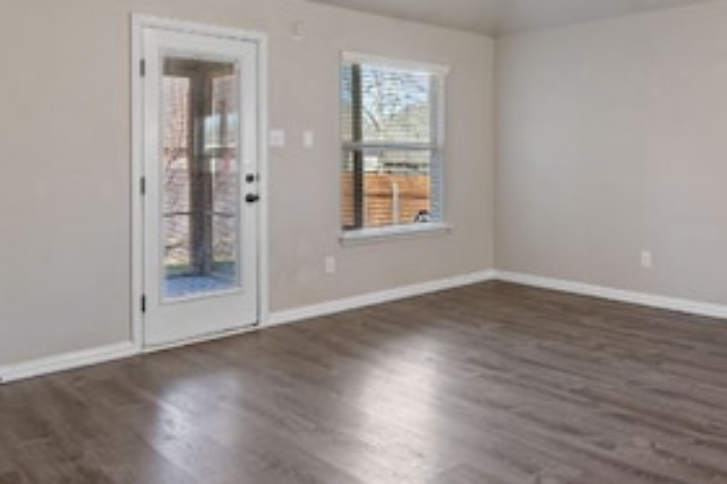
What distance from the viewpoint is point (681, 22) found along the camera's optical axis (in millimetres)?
5243

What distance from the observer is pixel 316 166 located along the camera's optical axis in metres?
5.56

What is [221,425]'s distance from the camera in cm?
350

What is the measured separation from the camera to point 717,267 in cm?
526

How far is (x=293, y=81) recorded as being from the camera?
530 cm

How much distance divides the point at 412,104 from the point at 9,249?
352cm

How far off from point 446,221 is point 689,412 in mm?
3432

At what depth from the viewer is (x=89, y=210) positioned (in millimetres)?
4479

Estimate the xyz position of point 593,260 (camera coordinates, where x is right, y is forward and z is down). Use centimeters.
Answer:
(209, 613, 14)

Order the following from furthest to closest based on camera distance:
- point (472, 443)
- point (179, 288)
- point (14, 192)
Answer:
point (179, 288), point (14, 192), point (472, 443)

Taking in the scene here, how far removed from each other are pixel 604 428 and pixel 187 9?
367cm

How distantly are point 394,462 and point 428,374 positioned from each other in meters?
1.17

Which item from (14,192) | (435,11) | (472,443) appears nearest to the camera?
(472,443)

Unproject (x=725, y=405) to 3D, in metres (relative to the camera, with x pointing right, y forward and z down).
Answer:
(1.86, 3.52, 0.82)

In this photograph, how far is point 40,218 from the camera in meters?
4.30

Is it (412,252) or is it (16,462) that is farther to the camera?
(412,252)

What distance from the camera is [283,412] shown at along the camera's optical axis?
11.9ft

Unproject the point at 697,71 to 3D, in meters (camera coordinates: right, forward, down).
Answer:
(2.69, 5.22, -1.37)

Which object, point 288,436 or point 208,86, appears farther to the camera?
point 208,86

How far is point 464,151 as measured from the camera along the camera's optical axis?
6638 millimetres

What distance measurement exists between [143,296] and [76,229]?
623mm

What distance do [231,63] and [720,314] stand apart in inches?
164

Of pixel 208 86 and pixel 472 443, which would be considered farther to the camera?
pixel 208 86
